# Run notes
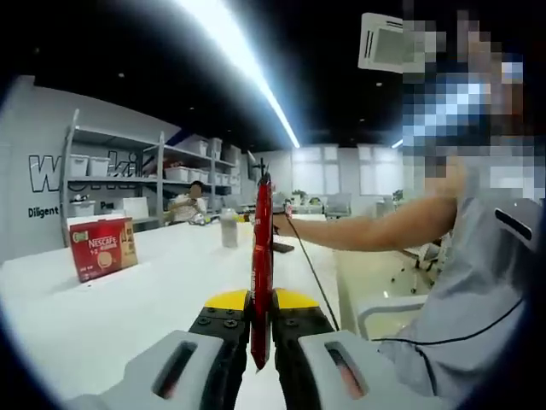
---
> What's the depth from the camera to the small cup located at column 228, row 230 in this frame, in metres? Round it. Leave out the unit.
0.8
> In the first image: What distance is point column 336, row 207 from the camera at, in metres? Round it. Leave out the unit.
4.2
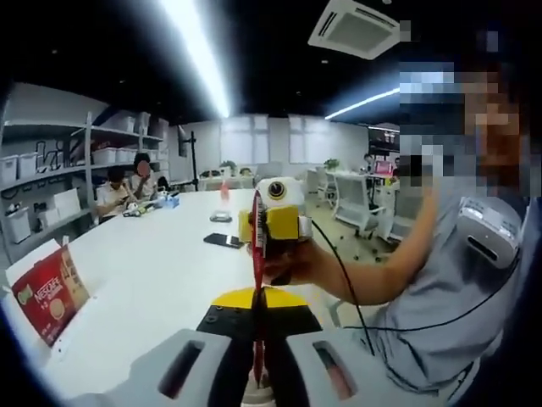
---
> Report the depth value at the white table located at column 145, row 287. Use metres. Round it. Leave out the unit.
0.4
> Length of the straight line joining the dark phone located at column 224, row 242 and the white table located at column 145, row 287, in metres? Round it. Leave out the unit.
0.4
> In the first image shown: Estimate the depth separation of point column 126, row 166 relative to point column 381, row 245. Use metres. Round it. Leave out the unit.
1.8
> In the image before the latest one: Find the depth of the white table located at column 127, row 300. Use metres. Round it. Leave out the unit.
0.3
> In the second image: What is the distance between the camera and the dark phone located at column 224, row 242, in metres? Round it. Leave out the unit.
0.7
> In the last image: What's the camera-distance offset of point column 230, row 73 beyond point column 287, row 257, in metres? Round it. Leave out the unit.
2.2
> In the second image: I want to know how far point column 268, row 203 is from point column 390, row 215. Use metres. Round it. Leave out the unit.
1.8
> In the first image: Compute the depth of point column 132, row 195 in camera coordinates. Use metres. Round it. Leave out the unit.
2.4
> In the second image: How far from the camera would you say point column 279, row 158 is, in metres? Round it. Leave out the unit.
5.2
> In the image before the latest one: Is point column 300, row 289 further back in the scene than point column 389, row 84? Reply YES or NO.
NO.
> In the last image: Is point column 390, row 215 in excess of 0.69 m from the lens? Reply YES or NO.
YES.
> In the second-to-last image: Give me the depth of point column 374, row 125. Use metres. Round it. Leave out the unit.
3.3
